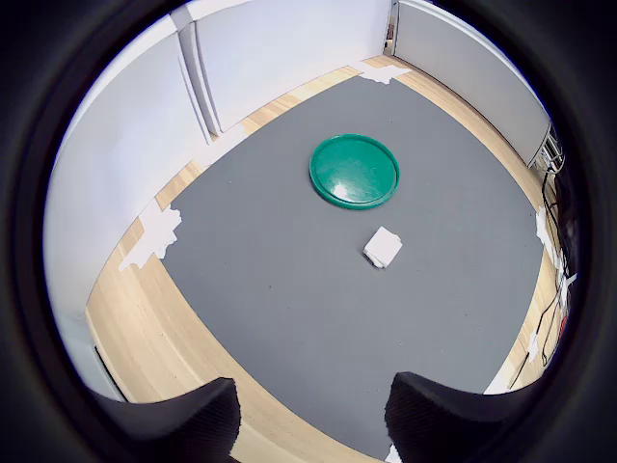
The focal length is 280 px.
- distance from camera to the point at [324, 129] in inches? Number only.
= 10.8
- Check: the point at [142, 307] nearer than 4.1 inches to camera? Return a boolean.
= False
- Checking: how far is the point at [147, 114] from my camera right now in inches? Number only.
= 6.3
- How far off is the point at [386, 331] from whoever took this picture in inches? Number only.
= 7.9
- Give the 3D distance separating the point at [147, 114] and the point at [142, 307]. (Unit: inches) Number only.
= 7.3
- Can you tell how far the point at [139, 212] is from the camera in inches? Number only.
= 9.5
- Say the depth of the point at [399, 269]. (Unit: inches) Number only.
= 8.6
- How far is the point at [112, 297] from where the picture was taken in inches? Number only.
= 8.2
